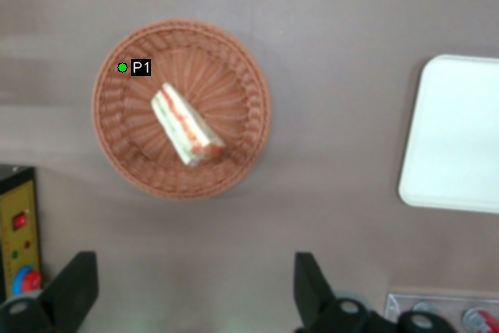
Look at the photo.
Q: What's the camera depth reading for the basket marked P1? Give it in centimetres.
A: 55.9 centimetres.
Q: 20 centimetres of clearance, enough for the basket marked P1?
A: No.
